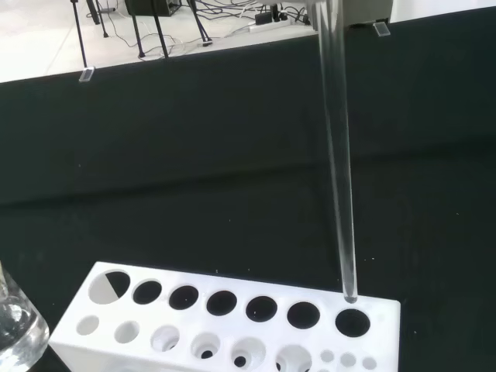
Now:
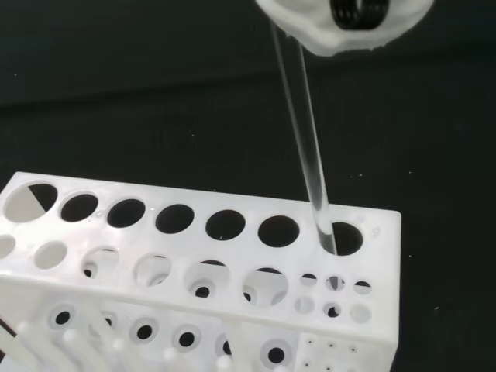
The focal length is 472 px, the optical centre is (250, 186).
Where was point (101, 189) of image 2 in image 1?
[164, 277]
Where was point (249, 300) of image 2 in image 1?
[279, 369]
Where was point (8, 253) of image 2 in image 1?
[94, 329]
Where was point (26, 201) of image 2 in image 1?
[104, 286]
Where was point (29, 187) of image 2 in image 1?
[106, 275]
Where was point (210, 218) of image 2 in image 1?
[249, 302]
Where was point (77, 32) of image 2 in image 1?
[133, 130]
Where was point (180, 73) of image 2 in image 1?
[220, 166]
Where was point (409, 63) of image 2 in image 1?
[417, 158]
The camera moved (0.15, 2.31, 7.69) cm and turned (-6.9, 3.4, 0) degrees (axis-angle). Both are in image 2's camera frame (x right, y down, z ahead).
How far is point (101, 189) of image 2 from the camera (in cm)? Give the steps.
Same point in image 1: (164, 277)
Lens distortion: small
With the camera's turn undone = (164, 277) rotated by (6.9, -3.4, 0) degrees = (136, 220)
Shift in x = 136 - 101 = 35 px
Pixels from centre = 136 - 250 = -114 px
Depth = (focal length × move right - pixels from centre × move ahead) / shift = (472 × 0.15 - (-114) × 7.69) / 35 = (70.8 - (-876.66)) / 35 = 947.46 / 35 = 27.1 cm
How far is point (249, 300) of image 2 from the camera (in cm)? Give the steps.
Same point in image 1: (279, 369)
Lens distortion: small
With the camera's turn undone = (279, 369) rotated by (6.9, -3.4, 0) degrees = (250, 306)
Shift in y = 306 - 300 = 6 px, too small to triangulate
Depth ≈ 31.8 cm
